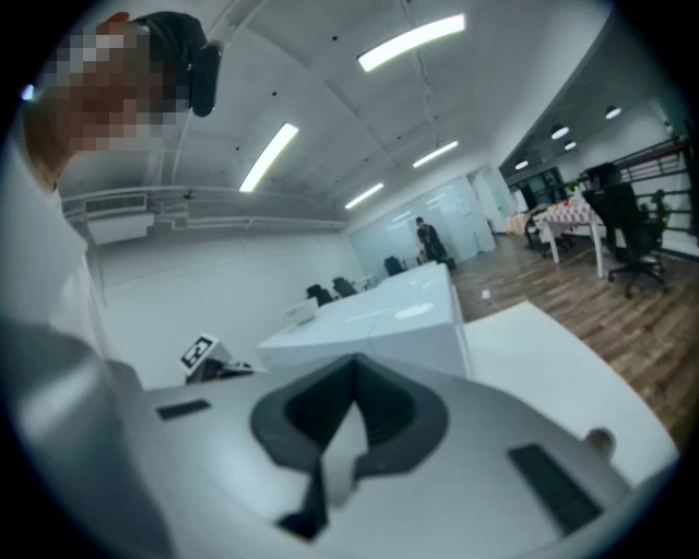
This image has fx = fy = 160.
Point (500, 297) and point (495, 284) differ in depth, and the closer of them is point (500, 297).
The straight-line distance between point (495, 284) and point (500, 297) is 0.51 m.
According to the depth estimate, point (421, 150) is 4.10 m from the camera.
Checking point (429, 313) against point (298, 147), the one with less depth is point (429, 313).
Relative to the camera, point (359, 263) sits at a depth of 6.13 m.
